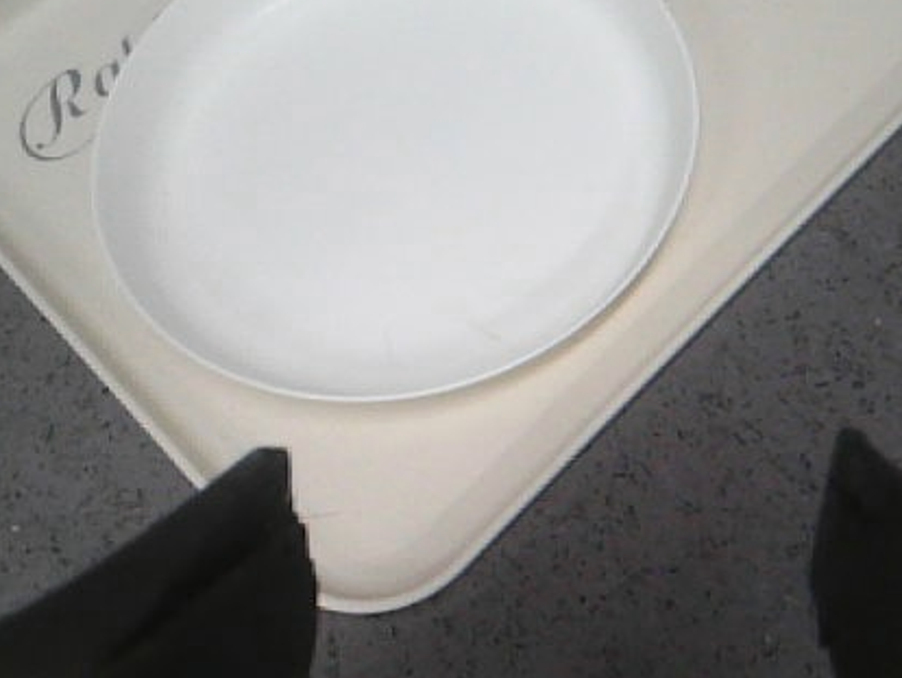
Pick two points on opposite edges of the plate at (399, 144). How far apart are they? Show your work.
Actual size ≈ 18.7 cm
Opposite edges: (95, 199), (696, 98)
Apparent size = √((696 - 95)² + (199 - 98)²) = 609 px
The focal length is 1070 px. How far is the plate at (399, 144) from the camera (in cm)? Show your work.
Distance = focal length · actual size / apparent size = 1070 · 18.7 / 609 = 32.9 cm
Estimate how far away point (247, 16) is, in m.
0.369
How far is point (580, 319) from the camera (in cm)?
29.5
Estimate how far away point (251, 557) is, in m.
0.093
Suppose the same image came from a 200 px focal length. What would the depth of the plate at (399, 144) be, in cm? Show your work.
Distance = focal length · actual size / apparent size = 200 · 18.7 / 609 = 6.1 cm
